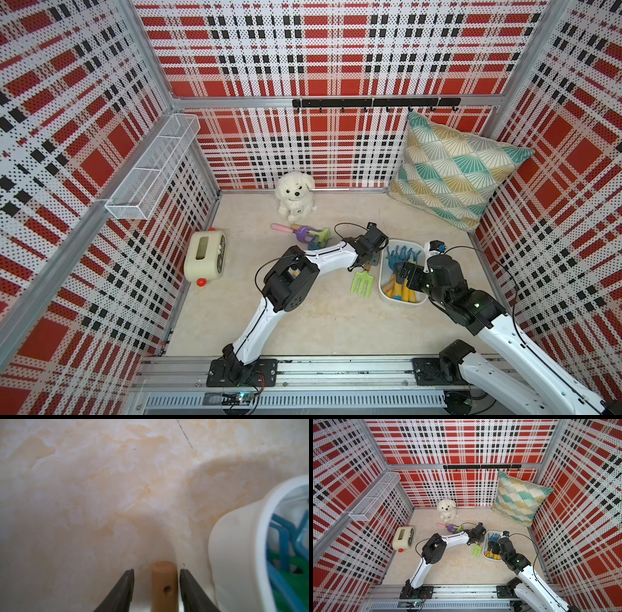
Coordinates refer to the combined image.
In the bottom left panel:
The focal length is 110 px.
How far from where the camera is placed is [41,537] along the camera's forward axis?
0.335ft

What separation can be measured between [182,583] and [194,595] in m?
0.02

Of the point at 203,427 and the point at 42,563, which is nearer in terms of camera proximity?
the point at 42,563

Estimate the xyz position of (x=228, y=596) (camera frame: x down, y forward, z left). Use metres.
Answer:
(0.062, 0.088, -0.058)

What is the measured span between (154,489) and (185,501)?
0.04m

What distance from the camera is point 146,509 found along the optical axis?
11.8 centimetres

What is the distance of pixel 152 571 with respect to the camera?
10.2cm

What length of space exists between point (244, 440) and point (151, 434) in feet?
0.41

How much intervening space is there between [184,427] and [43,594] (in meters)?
0.22

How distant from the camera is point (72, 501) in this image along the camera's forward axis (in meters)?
0.11

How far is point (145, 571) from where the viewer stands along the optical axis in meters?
0.11

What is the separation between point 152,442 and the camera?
0.427 feet

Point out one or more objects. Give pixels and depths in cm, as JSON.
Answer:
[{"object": "handle", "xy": [164, 586], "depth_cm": 9.5}]

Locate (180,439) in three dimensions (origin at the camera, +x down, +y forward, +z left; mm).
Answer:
(-88, 135, -29)

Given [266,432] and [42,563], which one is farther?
[266,432]

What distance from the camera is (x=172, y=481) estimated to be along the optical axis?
12.6 centimetres

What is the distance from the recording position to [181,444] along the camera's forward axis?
135 millimetres

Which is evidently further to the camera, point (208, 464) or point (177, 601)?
point (208, 464)
